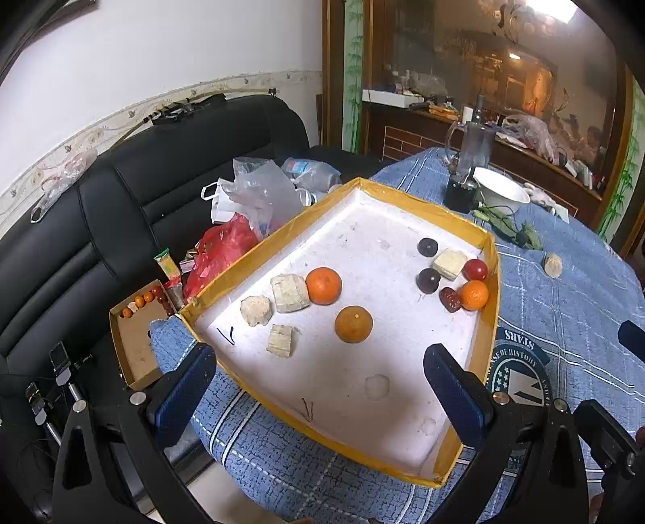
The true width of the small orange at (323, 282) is 3cm.
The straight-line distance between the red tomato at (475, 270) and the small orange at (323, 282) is 19cm.
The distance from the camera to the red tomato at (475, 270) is 26cm.
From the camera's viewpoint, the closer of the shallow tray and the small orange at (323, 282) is the small orange.
